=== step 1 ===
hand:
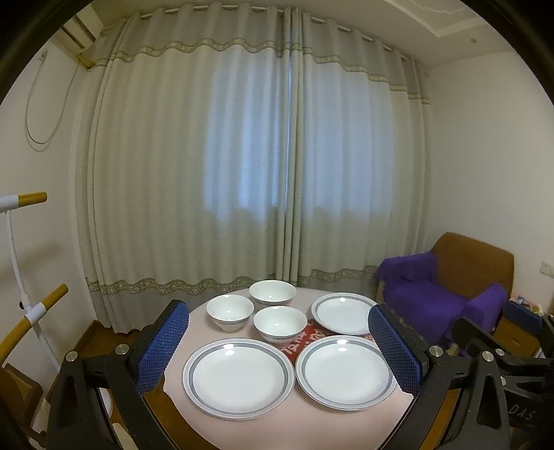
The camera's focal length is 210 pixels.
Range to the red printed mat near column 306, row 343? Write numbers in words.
forty-three centimetres
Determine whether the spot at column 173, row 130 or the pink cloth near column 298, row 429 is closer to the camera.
the pink cloth near column 298, row 429
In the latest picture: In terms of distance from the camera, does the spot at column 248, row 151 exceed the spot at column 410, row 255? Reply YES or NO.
NO
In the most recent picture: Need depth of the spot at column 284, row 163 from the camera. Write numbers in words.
one hundred twelve centimetres
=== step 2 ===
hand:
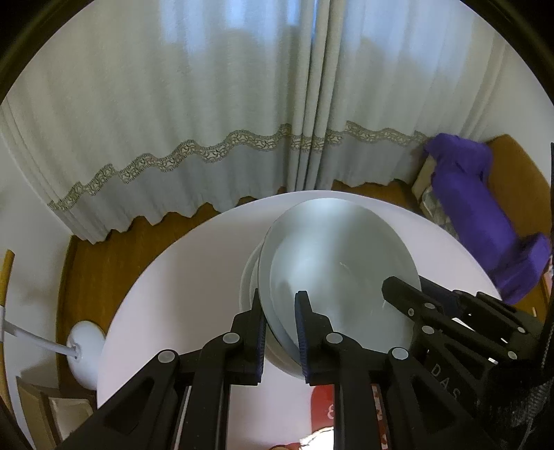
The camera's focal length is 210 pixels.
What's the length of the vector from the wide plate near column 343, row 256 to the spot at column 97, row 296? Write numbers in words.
one hundred sixteen centimetres
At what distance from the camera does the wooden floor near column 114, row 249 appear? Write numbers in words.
ninety-three centimetres
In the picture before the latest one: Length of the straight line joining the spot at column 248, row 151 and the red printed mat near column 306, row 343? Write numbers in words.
ninety-eight centimetres
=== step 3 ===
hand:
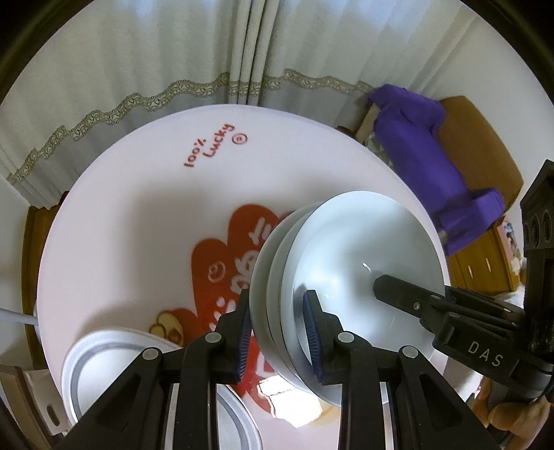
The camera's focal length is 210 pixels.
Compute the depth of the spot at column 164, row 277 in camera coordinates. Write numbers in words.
eighteen centimetres
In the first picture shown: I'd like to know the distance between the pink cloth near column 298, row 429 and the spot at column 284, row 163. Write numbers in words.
one hundred thirteen centimetres
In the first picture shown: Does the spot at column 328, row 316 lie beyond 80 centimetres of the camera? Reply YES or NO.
NO
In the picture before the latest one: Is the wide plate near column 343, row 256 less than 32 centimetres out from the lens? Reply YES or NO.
YES
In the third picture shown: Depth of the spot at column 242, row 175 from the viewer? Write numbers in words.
twenty-four centimetres
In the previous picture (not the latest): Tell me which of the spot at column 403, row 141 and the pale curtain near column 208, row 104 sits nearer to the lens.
the pale curtain near column 208, row 104
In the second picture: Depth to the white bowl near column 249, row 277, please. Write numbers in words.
sixteen centimetres
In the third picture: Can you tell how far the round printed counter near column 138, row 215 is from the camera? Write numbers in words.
twenty centimetres
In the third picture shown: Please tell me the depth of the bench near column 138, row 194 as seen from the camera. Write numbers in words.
twenty-one centimetres
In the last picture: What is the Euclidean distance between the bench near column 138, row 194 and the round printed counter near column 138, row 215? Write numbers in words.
three centimetres
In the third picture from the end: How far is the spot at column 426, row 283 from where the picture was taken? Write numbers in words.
one hundred thirty-two centimetres
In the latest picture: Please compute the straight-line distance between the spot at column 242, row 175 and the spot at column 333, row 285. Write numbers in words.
sixteen centimetres
